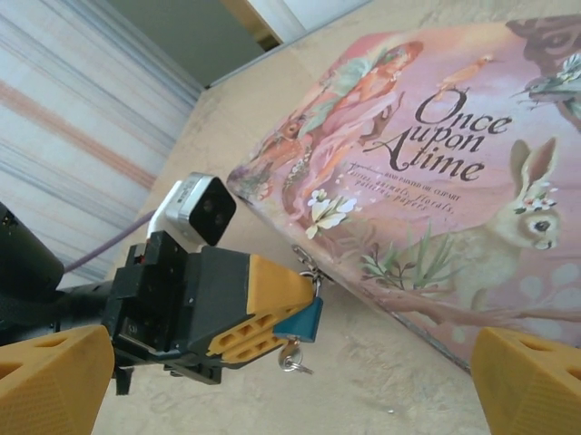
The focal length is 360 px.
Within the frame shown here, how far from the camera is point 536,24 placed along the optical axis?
0.623ft

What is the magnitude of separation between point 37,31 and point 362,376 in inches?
31.23

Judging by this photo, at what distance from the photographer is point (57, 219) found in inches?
26.33

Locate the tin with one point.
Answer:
(436, 163)

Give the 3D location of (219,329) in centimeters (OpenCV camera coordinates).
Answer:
(-3.6, 5.9, 18.4)

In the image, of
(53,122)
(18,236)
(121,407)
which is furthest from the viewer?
(53,122)

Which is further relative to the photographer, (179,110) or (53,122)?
(179,110)

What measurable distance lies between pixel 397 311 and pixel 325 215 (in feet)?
0.221

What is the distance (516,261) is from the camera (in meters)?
0.137

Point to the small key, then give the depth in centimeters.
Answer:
(292, 356), 20.6 centimeters

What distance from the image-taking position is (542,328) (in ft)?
0.403

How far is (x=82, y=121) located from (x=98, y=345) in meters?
0.747

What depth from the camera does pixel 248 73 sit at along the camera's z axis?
2.264 ft

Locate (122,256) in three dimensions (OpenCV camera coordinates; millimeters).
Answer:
(-318, 80, 681)

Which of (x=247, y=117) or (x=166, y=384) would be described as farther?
(x=247, y=117)

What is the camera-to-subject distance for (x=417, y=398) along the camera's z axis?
0.219 metres

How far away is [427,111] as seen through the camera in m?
0.207

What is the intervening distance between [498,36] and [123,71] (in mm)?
757

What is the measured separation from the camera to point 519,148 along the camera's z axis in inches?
6.29
